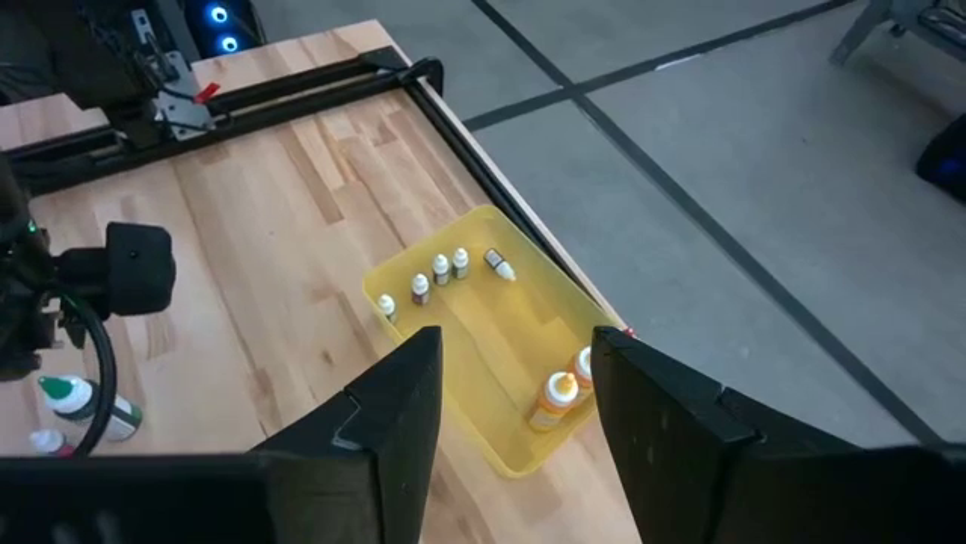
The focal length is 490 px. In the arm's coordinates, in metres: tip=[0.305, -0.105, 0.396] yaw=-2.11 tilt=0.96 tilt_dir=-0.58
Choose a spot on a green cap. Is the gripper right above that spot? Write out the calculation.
Green cap: pixel (55, 386)
Where the gripper would land: (469, 542)
Error right in the picture: about -0.330 m
Error up in the picture: about 0.093 m
Picture right, in the arm's axes = (cos(yaw), sin(yaw)) = (cos(-2.11), sin(-2.11)) = (-0.513, -0.858)
Picture up, in the arm's axes = (-sin(yaw), cos(yaw)) = (0.858, -0.513)
Move = error right * picture right + error up * picture up = -0.330 * (-0.513, -0.858) + 0.093 * (0.858, -0.513) = (0.249, 0.235) m
Goal = tip + move = (0.305, -0.105) + (0.249, 0.235) = (0.554, 0.130) m
Length of the move = sqrt(0.249^2 + 0.235^2) = 0.342 m
Lined up (within 0.02 m)? 0.342 >= 0.02, so no
